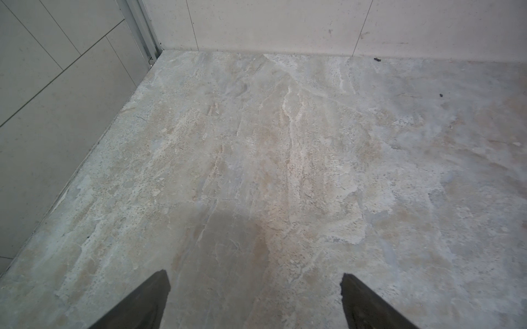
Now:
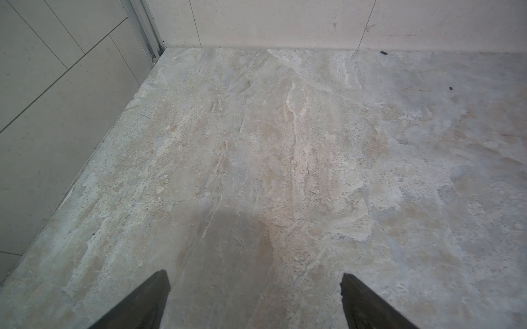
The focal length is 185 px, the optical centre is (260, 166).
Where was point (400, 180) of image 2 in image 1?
[393, 184]
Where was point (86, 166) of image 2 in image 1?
[80, 168]
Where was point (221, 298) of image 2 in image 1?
[217, 301]
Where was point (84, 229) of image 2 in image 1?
[78, 232]
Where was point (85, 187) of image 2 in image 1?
[79, 190]
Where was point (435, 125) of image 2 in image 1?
[426, 131]
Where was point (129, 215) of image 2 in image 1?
[125, 218]
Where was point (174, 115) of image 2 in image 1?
[171, 118]
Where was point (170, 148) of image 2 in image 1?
[166, 150]
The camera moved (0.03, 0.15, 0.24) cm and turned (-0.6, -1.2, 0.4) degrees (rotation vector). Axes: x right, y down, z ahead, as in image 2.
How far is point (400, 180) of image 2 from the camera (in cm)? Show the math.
In image 1: (393, 184)
Lens distortion: small
Without the rotation = (393, 184) rotated by (0.6, 1.2, -0.4) degrees = (399, 181)
Shift in x = 399 − 400 = -1 px, too small to triangulate
Depth by eye ≈ 19.3 cm
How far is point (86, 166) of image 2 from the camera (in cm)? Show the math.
In image 1: (80, 168)
Lens distortion: small
Without the rotation = (80, 168) rotated by (0.6, 1.2, -0.4) degrees = (87, 167)
Shift in x = 87 − 86 = 1 px, too small to triangulate
Depth by eye ≈ 22.4 cm
